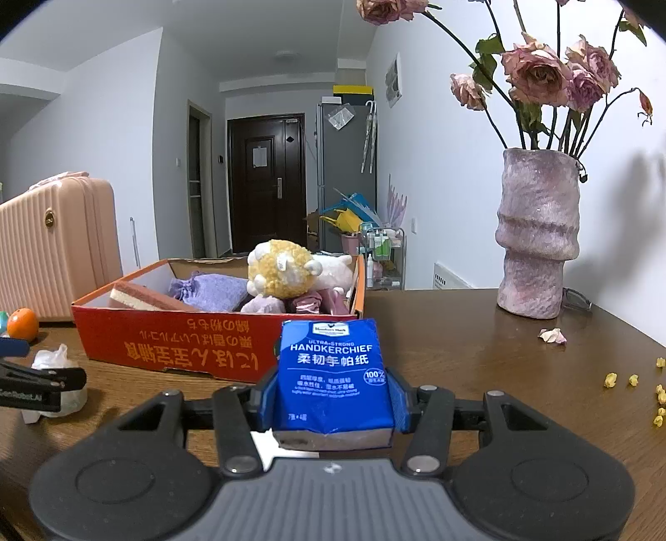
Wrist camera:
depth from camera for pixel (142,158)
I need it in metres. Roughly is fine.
2.1
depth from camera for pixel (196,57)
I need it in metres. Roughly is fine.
2.5
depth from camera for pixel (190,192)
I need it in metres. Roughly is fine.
3.2
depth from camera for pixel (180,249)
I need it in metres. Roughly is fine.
2.9
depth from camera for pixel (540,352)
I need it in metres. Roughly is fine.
0.3
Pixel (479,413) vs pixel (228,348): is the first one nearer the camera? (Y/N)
Y.
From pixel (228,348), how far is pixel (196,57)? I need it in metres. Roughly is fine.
4.0
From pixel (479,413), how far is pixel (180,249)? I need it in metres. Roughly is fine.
3.3
